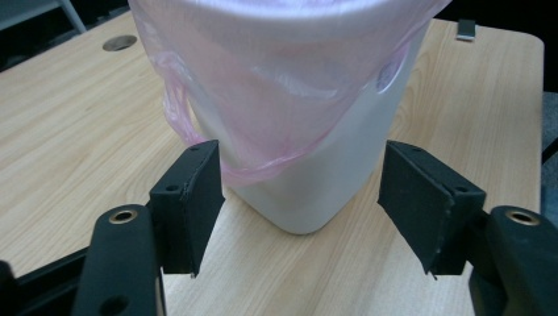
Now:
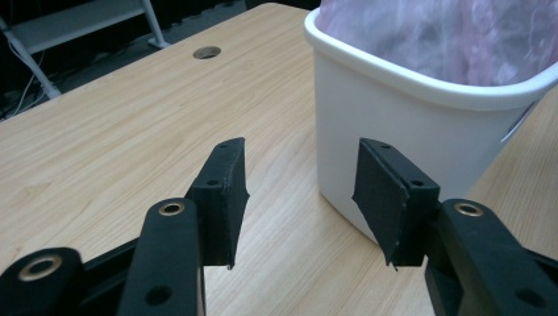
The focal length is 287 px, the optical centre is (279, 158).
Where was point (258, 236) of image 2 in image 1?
hidden
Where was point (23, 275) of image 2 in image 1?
on the gripper
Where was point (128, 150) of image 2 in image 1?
[13, 176]
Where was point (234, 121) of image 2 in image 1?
[155, 122]
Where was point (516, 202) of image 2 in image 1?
[477, 176]
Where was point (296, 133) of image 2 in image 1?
hidden
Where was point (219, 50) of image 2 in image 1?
[134, 39]
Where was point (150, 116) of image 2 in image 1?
[46, 127]
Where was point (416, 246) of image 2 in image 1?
on the gripper
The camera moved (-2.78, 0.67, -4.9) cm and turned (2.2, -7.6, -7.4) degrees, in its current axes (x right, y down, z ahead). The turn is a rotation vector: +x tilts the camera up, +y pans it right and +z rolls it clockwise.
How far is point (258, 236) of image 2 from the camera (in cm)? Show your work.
Same point in image 1: hidden, so can't triangulate
Estimated depth ≈ 24.7 cm
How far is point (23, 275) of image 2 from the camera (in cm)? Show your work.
Same point in image 1: it moves with the camera, so can't triangulate
Estimated depth ≈ 5.3 cm
